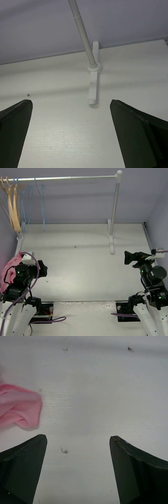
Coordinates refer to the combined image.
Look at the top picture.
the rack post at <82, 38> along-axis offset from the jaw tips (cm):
36
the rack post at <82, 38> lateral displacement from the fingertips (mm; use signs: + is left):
-42
